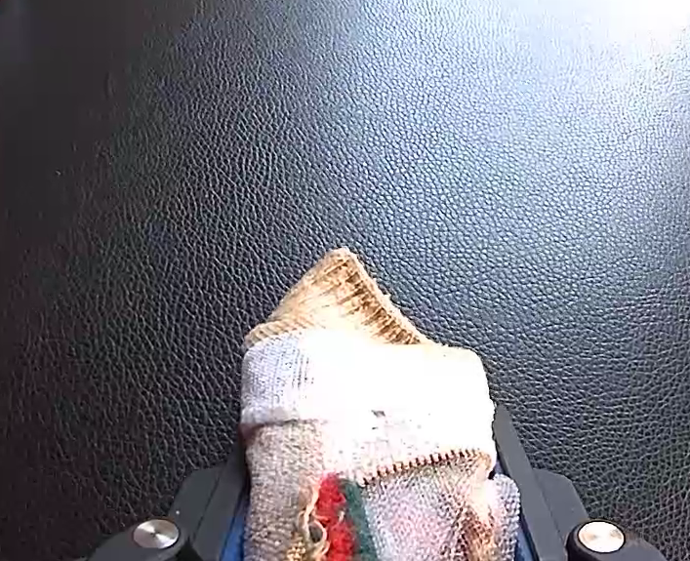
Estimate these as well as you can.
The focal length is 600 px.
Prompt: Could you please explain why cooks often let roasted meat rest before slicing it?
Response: Resting helps the meat keep more of its juices when it is cut.

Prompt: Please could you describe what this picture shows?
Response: A gripper holds a folded, mostly beige and white knitted item with red and green details over a black, leather-textured surface.

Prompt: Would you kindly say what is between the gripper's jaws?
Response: A folded knitted fabric item

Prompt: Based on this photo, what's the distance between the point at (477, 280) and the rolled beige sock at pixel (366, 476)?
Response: That's roughly 8.3 cm.

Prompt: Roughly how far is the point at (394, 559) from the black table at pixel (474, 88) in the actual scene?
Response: Just about 17.2 cm.

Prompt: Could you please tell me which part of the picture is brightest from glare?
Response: The upper right corner is the brightest, with strong glare on the surface.

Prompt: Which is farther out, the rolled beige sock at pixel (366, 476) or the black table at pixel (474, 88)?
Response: The black table, it's more distant.

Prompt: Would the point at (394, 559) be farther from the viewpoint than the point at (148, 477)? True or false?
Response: False.

